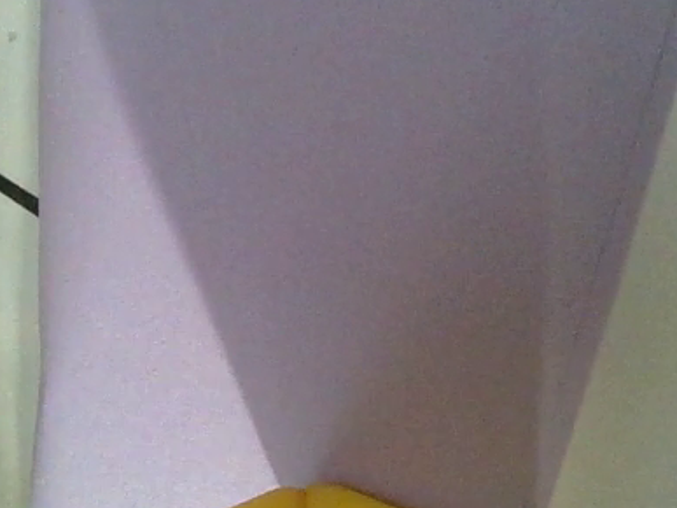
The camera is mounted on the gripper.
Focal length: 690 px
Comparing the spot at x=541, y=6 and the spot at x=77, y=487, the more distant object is the spot at x=77, y=487.
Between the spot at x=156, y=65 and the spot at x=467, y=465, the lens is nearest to the spot at x=467, y=465.
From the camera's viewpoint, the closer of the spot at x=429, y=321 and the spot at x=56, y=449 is the spot at x=429, y=321.
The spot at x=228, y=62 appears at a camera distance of 0.091 m.
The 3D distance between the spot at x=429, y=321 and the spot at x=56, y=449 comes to 0.099 m.
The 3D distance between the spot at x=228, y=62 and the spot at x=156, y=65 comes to 0.015 m.
